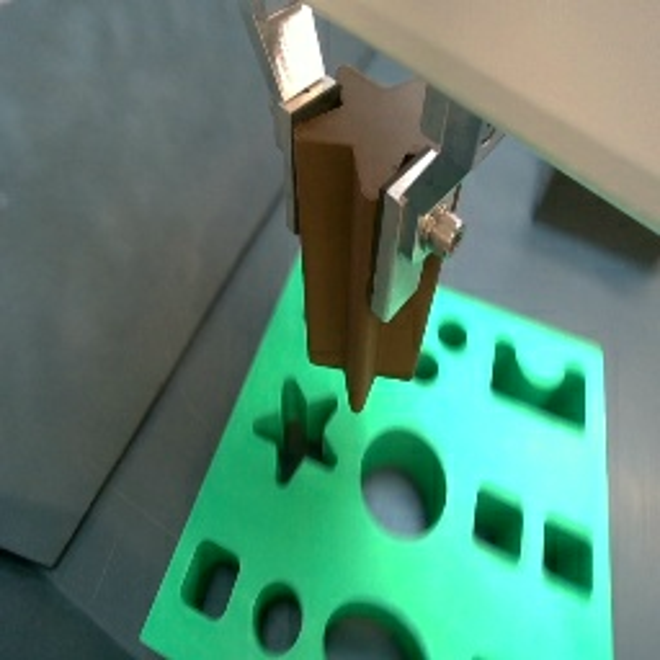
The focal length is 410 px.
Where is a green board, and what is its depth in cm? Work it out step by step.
Location: (498, 431)
Edges: (212, 462), (604, 462)
Size in the image = 604 - 212 = 392 px
Real size ~ 24.2 cm
Distance = focal length * real size / size in the image = 410 * 24.2 / 392 = 25.3 cm
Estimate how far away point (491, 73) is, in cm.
6.8
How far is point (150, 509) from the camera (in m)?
0.280
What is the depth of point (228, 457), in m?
0.246
